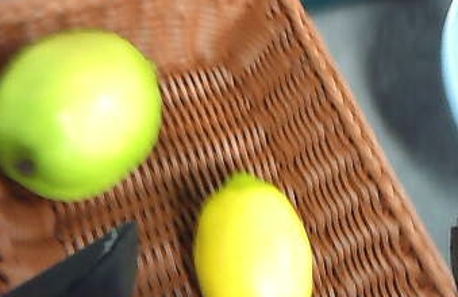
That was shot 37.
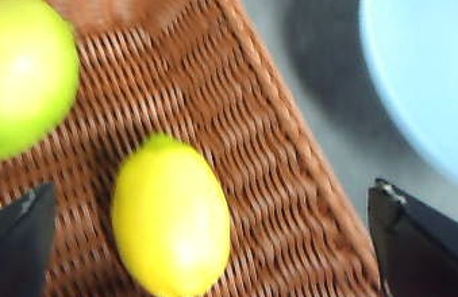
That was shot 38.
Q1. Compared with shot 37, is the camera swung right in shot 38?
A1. yes

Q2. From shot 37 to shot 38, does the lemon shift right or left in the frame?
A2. left

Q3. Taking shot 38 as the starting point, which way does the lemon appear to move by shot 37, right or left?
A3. right

